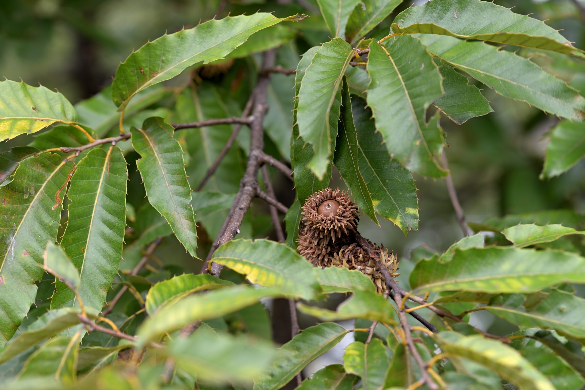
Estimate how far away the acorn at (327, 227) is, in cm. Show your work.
Edge pixels: (329, 187), (329, 266)
Physical span ≈ 3.9 cm
Span in pixels = 266 − 187 = 79 px
Focal length ≈ 1830 px
Depth = focal length × physical span ÷ span in pixels = 1830 × 3.9 ÷ 79 = 90.3 cm
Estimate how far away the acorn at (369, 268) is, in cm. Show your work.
Edge pixels: (343, 246), (395, 277)
Physical span ≈ 3.0 cm
Span in pixels = √((395 − 343)² + (277 − 246)²) = 61 px
Depth = focal length × physical span ÷ span in pixels = 1830 × 3.0 ÷ 61 = 90.0 cm
